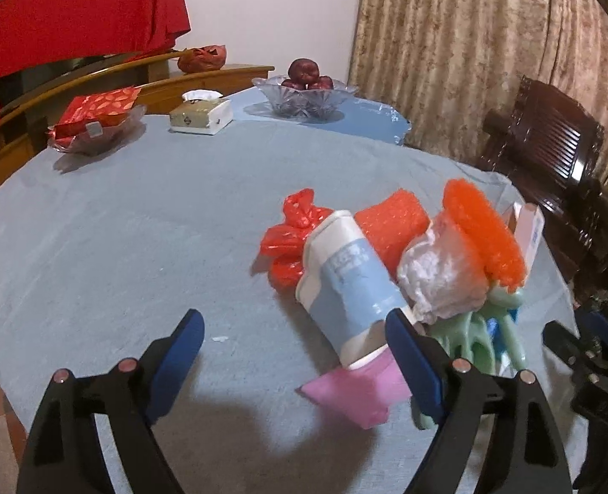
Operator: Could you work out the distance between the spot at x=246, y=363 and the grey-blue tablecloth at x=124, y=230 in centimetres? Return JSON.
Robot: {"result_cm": 21.1}
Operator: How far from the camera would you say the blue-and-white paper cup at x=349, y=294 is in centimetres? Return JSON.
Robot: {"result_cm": 13.4}
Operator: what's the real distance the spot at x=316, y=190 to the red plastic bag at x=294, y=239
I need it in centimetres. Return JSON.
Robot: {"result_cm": 14.7}
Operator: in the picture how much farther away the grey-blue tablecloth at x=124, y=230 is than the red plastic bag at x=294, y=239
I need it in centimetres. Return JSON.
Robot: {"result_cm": 4.9}
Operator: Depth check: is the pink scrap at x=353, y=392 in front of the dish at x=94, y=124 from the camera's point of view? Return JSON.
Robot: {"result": true}
